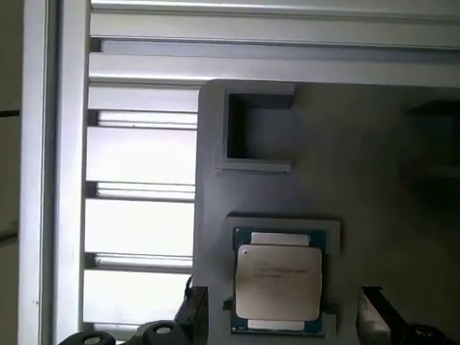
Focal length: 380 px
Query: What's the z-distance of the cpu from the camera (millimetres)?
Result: Depth: 188 millimeters.
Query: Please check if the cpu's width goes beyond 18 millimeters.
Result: Yes.
